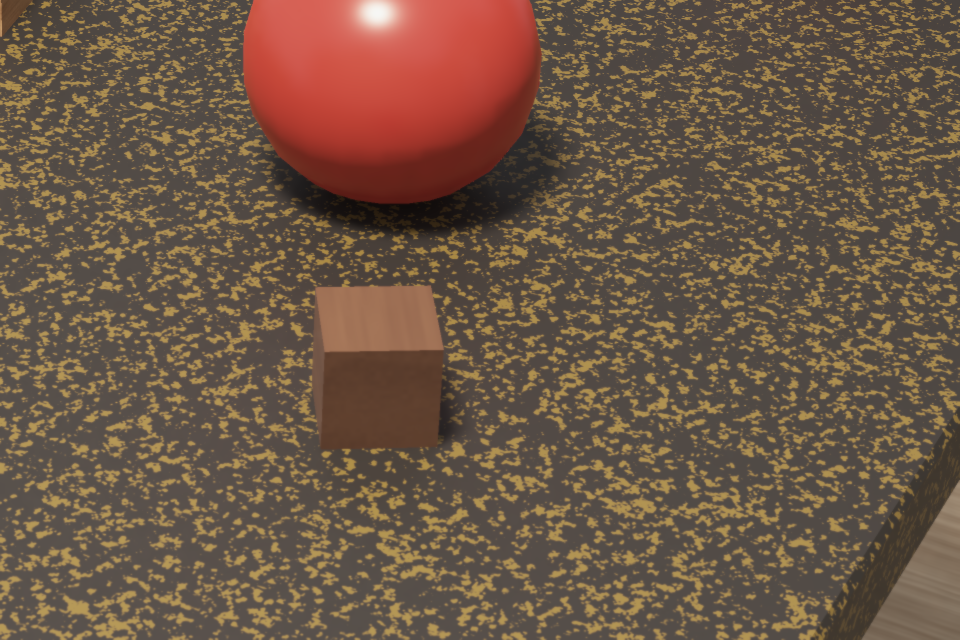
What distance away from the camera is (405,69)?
78.9cm

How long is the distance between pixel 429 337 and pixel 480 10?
4.47 inches

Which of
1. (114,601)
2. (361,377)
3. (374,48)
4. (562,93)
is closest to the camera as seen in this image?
(114,601)

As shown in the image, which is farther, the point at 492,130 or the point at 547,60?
the point at 547,60

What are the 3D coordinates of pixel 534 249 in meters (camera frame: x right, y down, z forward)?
(0.015, -0.020, 0.822)

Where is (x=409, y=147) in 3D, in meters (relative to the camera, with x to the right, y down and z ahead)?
(-0.019, -0.047, 0.798)

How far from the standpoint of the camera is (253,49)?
0.81 metres

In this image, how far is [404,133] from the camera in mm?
795

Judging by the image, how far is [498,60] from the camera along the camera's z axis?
80.0cm

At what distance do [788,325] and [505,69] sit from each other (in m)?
0.10

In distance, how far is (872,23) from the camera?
95.3 centimetres

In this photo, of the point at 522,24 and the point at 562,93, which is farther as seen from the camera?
the point at 562,93

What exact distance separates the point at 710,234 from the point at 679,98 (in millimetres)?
80

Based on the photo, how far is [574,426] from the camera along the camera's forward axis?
0.75 m

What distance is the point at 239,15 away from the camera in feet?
3.05

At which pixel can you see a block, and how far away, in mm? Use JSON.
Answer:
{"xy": [376, 367], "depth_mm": 724}

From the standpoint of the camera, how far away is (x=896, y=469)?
0.74m

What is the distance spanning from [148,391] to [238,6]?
217mm
